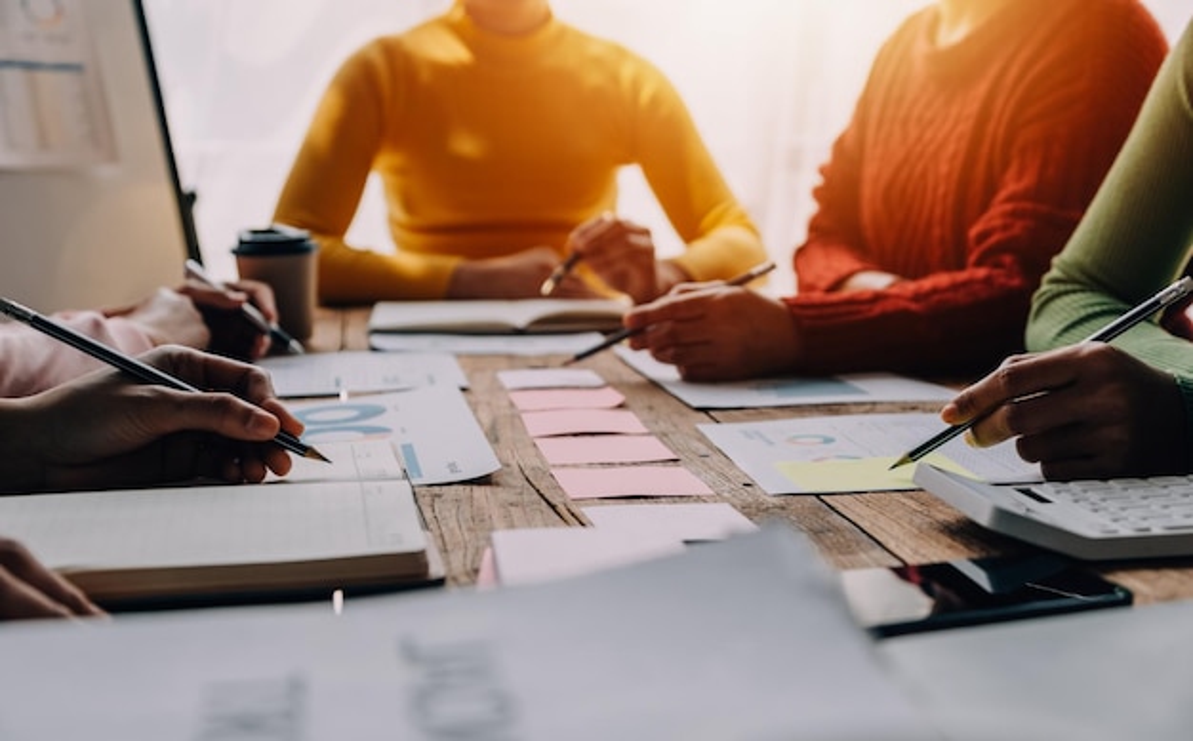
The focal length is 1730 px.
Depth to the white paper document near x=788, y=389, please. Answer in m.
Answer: Depth: 1.35 m.
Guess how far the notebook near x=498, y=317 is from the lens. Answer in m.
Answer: Somewhere near 1.61 m.
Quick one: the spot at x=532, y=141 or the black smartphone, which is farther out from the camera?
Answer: The more distant is the spot at x=532, y=141.
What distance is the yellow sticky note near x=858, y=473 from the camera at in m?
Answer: About 1.09 m from the camera.
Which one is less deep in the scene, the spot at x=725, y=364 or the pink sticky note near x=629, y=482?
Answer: Looks like the pink sticky note near x=629, y=482.
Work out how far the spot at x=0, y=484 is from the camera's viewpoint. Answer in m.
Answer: Its depth is about 1.01 m.
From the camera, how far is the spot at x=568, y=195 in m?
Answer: Depth: 2.11 m.
